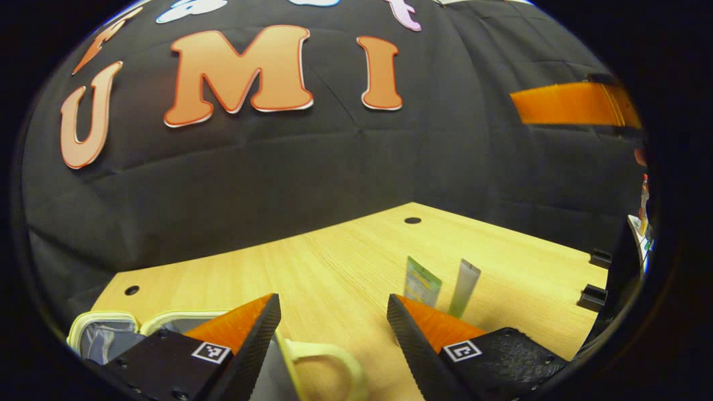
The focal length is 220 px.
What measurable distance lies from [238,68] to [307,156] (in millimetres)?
341

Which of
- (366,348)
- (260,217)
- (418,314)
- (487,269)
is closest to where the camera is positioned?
(418,314)

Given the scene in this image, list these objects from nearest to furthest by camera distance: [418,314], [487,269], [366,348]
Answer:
[418,314]
[366,348]
[487,269]

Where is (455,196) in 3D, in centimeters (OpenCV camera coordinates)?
(42.3, -2.3, 85.4)

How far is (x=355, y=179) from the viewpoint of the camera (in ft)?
2.225

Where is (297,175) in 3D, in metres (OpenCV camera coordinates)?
(-0.163, -0.079, 0.582)

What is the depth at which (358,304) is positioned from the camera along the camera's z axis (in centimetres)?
33.7

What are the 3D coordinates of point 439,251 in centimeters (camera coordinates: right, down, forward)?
(20.6, 13.9, 49.0)

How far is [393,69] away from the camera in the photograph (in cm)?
61.5

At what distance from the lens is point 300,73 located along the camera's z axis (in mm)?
470

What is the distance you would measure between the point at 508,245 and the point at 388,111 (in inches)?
23.18

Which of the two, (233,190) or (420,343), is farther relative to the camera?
(233,190)

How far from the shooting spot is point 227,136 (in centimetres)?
44.2

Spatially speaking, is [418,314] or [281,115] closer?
[418,314]

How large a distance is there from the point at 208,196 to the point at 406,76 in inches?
30.73

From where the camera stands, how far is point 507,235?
516mm

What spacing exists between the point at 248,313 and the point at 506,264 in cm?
50.9

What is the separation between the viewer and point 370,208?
2.469 ft

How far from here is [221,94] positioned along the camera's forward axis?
384mm

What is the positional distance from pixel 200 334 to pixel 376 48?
831 mm

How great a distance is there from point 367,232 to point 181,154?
1.872ft

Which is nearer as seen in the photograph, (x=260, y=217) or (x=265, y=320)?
(x=265, y=320)

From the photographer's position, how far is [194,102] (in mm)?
355
